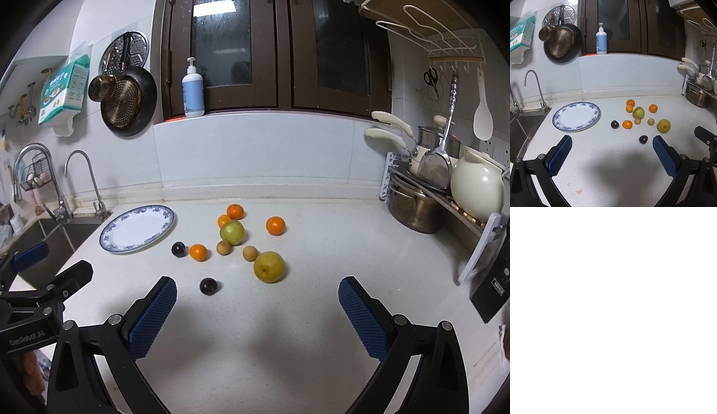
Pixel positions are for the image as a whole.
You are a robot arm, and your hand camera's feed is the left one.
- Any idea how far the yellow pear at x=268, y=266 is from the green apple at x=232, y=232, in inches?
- Straight line: 4.5 inches.
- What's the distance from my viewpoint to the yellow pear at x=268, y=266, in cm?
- Somewhere near 28.5 centimeters.
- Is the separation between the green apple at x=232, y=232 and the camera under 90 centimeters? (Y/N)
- Y.
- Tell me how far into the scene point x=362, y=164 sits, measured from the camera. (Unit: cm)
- Estimated at 52.8 centimeters.
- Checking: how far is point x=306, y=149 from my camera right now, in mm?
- 515 millimeters or so.
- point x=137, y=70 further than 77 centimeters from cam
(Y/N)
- N.
